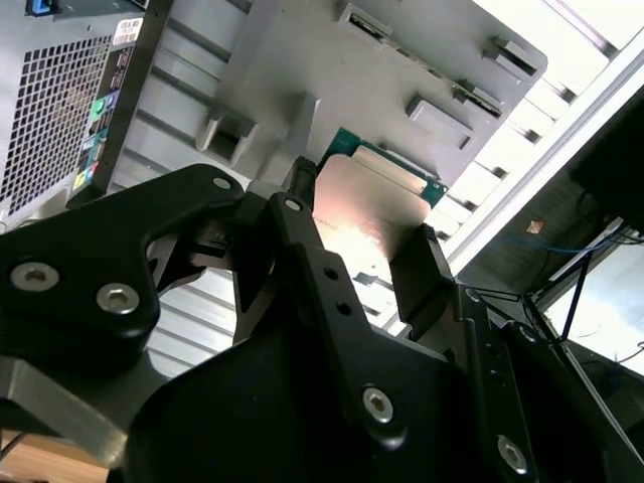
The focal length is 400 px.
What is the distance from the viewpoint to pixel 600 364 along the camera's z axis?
1626mm

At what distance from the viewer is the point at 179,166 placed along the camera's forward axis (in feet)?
1.189

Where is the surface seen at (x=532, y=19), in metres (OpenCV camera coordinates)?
(0.157, -0.163, 0.293)

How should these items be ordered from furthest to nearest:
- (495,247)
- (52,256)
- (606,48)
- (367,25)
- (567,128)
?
(495,247) > (567,128) > (606,48) > (367,25) > (52,256)

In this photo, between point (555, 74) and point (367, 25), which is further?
point (555, 74)

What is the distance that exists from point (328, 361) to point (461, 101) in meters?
0.288

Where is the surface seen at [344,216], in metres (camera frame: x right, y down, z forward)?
(0.009, -0.008, 0.147)

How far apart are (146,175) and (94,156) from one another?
0.049m

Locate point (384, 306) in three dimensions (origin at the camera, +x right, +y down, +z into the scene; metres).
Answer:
(0.072, 0.075, 0.448)

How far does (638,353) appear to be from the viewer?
1489 millimetres

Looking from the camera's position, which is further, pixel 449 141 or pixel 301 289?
pixel 449 141

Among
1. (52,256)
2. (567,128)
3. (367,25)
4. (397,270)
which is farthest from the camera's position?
(567,128)

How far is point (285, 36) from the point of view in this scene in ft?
0.982

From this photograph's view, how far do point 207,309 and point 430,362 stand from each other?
40.1 centimetres

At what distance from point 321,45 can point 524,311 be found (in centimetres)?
136.1

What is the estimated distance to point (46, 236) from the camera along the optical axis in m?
0.069

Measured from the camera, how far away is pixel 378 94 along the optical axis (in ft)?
1.048

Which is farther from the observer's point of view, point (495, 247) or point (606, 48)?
point (495, 247)

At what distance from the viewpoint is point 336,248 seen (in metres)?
0.153

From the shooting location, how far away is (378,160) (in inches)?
5.71

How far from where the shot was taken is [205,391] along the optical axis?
0.200ft

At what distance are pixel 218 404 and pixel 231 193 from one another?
0.060 m

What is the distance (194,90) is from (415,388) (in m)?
0.317
